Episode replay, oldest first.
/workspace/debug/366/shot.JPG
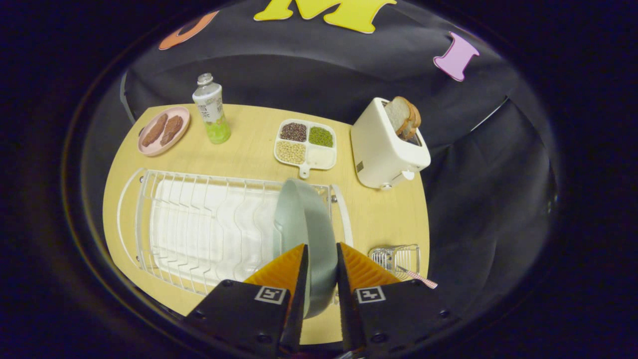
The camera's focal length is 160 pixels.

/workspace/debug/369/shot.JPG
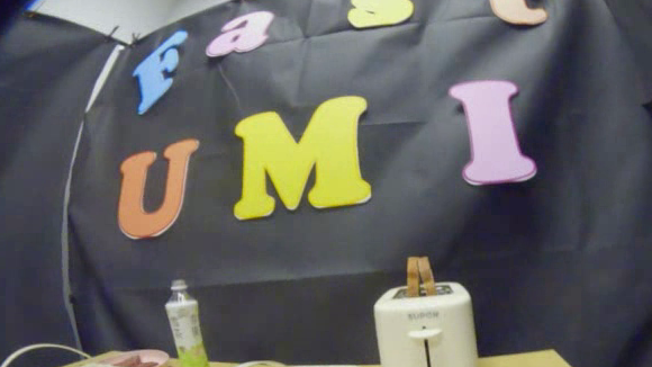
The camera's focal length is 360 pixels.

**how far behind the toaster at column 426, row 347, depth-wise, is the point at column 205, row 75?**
By about 75.2 cm.

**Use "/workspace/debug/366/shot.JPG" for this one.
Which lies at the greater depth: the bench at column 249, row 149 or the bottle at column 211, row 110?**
the bench

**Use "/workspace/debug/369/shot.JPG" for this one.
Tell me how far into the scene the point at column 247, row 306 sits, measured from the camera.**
About 79.4 cm.

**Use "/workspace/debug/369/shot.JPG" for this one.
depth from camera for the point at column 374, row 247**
75.0 cm or so.

